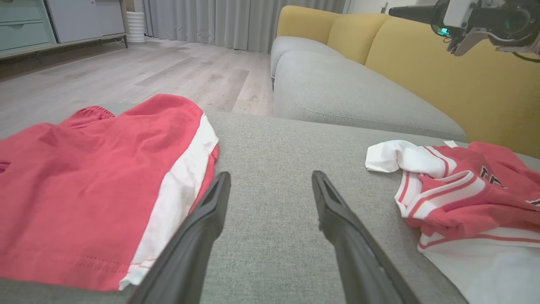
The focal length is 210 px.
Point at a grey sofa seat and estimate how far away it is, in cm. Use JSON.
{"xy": [330, 91], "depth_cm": 62.2}
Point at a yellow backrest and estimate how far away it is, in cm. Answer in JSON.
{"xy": [481, 85], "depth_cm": 61.6}
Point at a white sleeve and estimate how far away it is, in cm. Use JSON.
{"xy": [394, 154], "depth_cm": 24.4}
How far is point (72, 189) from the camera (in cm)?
15.2
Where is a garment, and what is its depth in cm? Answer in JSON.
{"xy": [107, 175], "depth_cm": 16.7}
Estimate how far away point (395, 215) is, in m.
0.198
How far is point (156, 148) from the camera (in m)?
0.208
